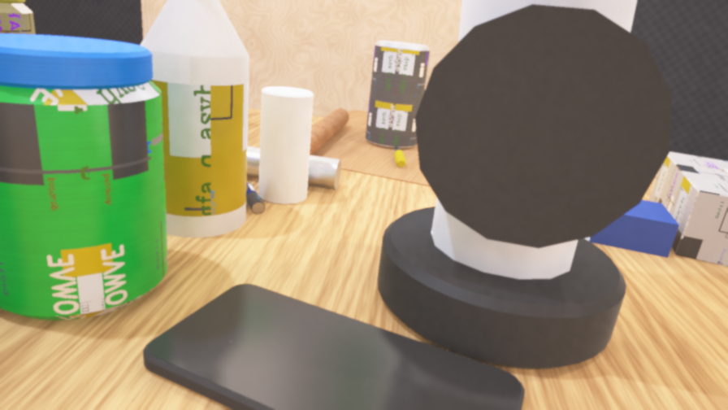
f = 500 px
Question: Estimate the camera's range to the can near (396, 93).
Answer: 58 cm

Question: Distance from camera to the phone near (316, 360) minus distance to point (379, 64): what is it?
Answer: -37 cm

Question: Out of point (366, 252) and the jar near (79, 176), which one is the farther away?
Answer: point (366, 252)

